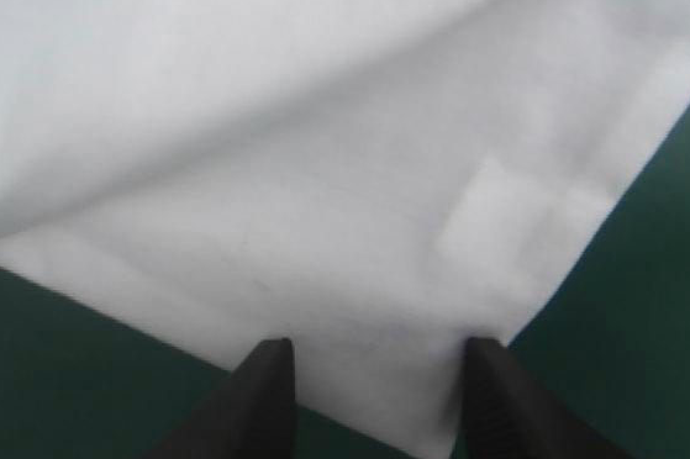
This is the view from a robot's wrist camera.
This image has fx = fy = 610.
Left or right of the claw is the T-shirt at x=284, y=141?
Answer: Left.
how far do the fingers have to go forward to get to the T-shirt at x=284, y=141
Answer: About 1.9cm.
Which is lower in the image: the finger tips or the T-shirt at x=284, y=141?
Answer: The finger tips.
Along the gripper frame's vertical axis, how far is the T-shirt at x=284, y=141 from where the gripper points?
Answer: Up by 4.5cm.
